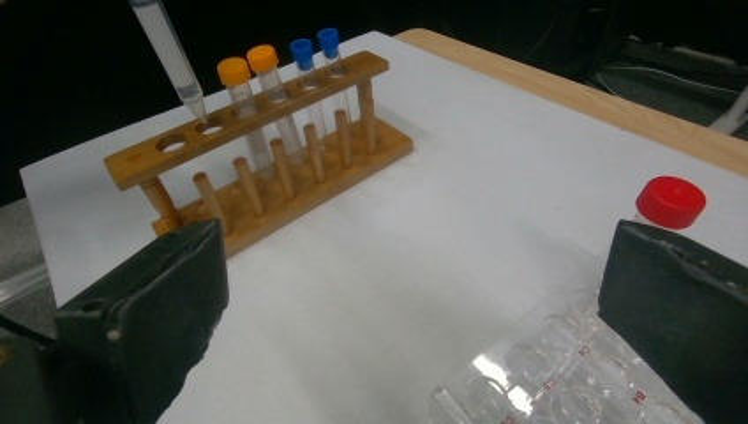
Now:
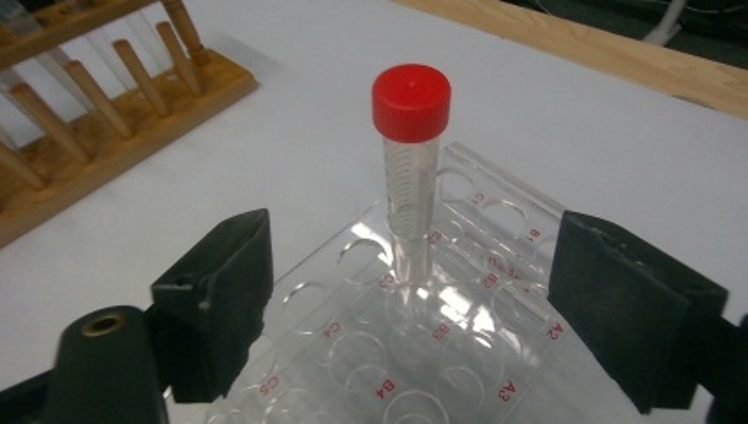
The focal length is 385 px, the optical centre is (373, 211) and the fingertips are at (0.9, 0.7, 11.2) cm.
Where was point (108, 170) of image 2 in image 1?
[304, 206]
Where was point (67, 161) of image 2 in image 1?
[276, 197]
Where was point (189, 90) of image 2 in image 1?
[365, 149]
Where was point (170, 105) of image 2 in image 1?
[351, 159]
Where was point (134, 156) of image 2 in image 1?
[323, 197]
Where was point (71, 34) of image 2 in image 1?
[305, 104]
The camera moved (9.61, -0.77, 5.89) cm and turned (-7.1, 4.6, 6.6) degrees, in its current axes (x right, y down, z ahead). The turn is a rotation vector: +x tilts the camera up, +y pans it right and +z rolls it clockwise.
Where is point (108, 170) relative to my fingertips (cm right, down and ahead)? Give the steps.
In image 1: (304, 206)
Lens distortion: small
Without the rotation = (304, 206) rotated by (7.1, -4.6, -6.6) degrees = (268, 168)
Shift in x = 268 - 108 = 160 px
Pixels from centre = 268 - 373 = -105 px
Depth = (focal length * move right - pixels from centre * move ahead) / shift = (385 * 9.61 - (-105) * 5.89) / 160 = (3699.85 - (-618.45)) / 160 = 4318.3 / 160 = 27.0 cm
Right of the camera: about -18.8 cm
Down from the camera: about -2.9 cm
From the fingertips = (right, down, depth) - fingertips = (-18.8, -2.9, 27.0) - (0.9, 0.7, 11.2) = (-19.7, -3.6, 15.8) cm
Would closing now pinch that exact spot? no
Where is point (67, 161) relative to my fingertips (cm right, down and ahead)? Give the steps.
In image 1: (276, 197)
Lens distortion: small
Without the rotation = (276, 197) rotated by (7.1, -4.6, -6.6) degrees = (237, 161)
Shift in x = 237 - 67 = 170 px
Pixels from centre = 237 - 373 = -136 px
Depth = (focal length * move right - pixels from centre * move ahead) / shift = (385 * 9.61 - (-136) * 5.89) / 170 = (3699.85 - (-801.04)) / 170 = 4500.89 / 170 = 26.5 cm
Right of the camera: about -21.3 cm
Down from the camera: about -3.5 cm
From the fingertips = (right, down, depth) - fingertips = (-21.3, -3.5, 26.5) - (0.9, 0.7, 11.2) = (-22.2, -4.2, 15.3) cm
Would closing now pinch that exact spot? no
